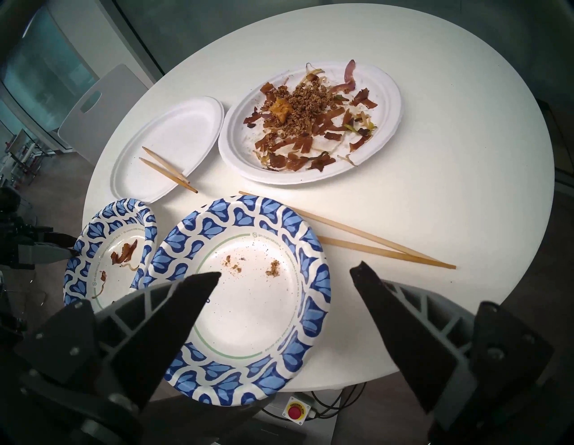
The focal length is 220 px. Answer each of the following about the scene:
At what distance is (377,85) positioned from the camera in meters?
0.281

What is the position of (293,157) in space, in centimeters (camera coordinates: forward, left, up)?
(27.6, -1.2, 7.7)

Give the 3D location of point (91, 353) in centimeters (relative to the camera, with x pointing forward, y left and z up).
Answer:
(4.3, 4.8, -3.4)

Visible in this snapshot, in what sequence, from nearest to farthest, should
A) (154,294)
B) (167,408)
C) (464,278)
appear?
(154,294) → (464,278) → (167,408)

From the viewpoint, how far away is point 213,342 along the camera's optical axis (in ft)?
0.657

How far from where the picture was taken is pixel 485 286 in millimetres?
156

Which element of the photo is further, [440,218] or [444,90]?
[444,90]

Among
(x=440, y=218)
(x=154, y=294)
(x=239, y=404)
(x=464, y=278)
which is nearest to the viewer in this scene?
(x=154, y=294)

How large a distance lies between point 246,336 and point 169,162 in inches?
11.96

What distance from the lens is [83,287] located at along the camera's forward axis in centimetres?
26.5

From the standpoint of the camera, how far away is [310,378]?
0.166 meters

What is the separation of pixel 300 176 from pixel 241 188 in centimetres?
8.7

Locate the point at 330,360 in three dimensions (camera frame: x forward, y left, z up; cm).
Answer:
(16.8, -3.8, -11.7)

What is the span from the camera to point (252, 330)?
0.197 metres

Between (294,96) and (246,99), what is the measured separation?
8.3 centimetres

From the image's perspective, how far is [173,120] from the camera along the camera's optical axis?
42.2 centimetres

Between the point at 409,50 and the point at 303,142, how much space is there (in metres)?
0.286

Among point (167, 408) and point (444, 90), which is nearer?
point (444, 90)

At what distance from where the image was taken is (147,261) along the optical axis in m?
0.219

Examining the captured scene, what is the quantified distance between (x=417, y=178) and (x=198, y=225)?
0.777 ft

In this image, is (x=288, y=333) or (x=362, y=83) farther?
(x=362, y=83)

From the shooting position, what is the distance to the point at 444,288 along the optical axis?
0.548 feet

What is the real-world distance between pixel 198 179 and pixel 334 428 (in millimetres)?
893
